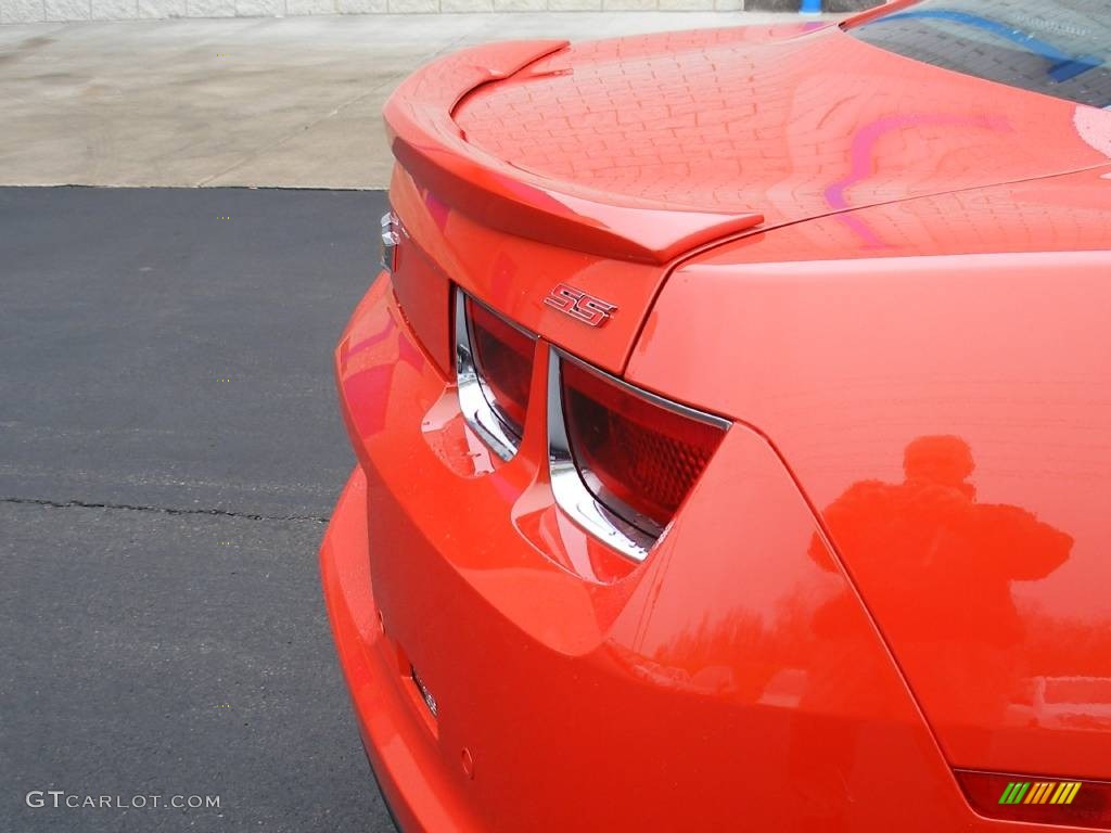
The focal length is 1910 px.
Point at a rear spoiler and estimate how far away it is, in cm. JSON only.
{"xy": [527, 190], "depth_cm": 238.4}
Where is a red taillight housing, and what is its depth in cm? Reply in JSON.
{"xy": [631, 452], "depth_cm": 226.3}
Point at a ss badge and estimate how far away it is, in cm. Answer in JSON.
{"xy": [580, 305], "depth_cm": 225.5}
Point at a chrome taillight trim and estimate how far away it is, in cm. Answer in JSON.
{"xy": [588, 487], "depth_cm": 231.8}
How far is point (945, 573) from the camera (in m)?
2.020
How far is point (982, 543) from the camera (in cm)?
201.4
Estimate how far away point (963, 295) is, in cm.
209.4
